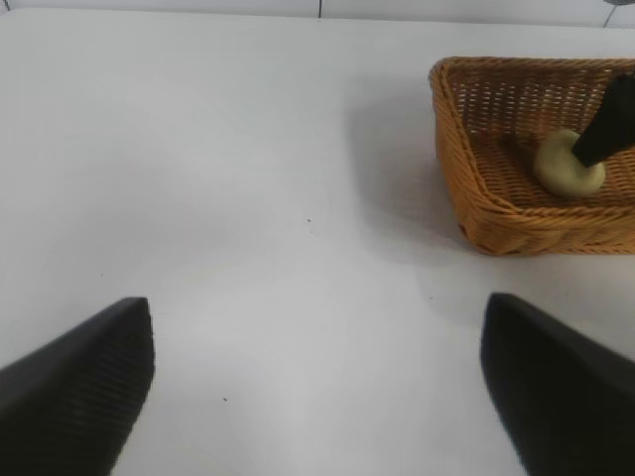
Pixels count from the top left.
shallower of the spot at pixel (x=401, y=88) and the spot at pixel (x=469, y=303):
the spot at pixel (x=469, y=303)
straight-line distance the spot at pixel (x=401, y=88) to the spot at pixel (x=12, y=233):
16.5in
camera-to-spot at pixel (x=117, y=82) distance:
22.3in
